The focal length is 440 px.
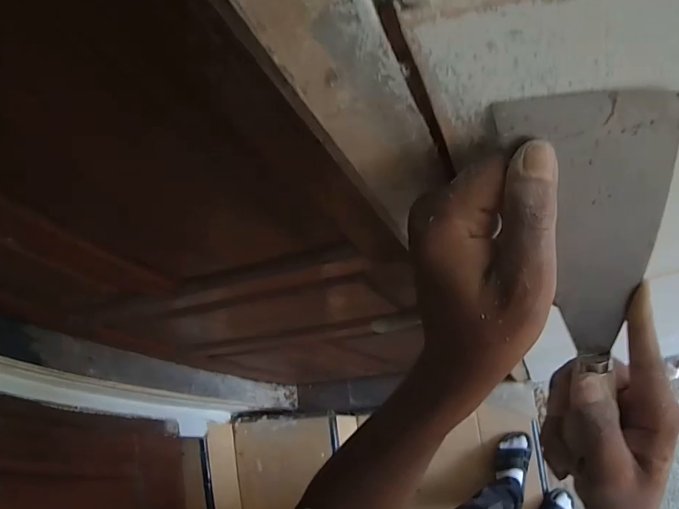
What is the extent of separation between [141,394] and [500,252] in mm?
1091

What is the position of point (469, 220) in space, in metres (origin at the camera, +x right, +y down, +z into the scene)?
(0.046, -0.012, 0.152)

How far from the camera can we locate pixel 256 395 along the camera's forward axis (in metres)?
1.399

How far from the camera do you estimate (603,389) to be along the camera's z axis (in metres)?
0.164

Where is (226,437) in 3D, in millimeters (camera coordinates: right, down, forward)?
(-418, 610, 1398)

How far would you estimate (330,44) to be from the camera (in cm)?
12.2

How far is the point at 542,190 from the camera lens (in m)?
0.137

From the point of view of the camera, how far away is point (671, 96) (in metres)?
0.117

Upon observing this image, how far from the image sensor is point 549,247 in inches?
5.51

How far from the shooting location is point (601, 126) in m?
0.132

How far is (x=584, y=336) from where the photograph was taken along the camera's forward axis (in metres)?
0.174

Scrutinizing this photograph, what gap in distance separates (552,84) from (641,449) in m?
0.169

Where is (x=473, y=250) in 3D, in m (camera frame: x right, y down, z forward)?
(0.047, -0.001, 0.152)

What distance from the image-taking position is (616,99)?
0.411ft
